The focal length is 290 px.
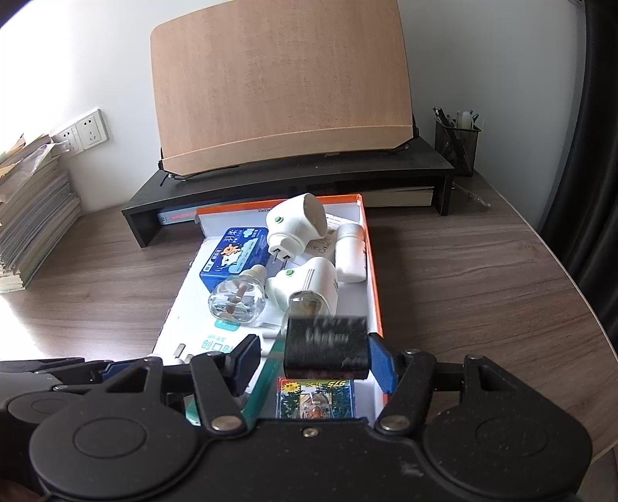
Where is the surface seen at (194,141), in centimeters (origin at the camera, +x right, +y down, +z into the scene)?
(-17.6, -19.6, 38.2)

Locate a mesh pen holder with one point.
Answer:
(457, 142)

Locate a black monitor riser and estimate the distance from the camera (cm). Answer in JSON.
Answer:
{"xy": [293, 181], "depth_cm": 35.3}

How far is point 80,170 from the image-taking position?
0.519 m

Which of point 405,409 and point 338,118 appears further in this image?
point 338,118

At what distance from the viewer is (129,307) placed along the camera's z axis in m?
0.319

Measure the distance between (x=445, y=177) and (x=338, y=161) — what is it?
148 mm

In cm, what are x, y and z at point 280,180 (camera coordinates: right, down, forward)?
(-3.9, -11.4, 35.3)

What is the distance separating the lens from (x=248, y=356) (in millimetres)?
109

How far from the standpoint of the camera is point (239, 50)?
0.317 metres

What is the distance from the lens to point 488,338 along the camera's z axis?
0.233 metres

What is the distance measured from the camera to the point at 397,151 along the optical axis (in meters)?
0.380

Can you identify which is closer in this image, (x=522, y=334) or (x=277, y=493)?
(x=277, y=493)

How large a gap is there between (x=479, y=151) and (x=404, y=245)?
38.4 centimetres

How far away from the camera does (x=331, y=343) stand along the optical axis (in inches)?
5.09

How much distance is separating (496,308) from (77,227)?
0.849m

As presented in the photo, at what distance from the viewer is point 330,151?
0.377 meters

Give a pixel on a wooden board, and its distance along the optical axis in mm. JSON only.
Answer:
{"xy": [278, 85], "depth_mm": 344}

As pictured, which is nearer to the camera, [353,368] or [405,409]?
[405,409]

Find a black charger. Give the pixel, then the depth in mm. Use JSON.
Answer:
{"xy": [326, 343], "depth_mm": 130}

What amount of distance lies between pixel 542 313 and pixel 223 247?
0.375 metres
